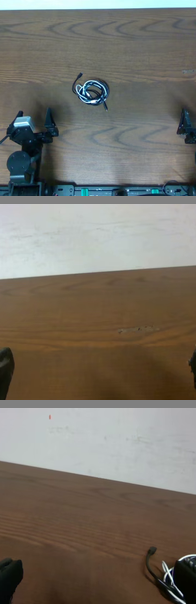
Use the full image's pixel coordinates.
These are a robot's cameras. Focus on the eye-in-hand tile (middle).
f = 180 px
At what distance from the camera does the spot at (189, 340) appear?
Its depth is about 31.4 cm.
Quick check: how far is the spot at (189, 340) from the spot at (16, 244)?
Somewhere around 55.5 cm.
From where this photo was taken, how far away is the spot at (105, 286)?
Somewhere near 51.9 cm.
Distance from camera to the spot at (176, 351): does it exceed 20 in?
No
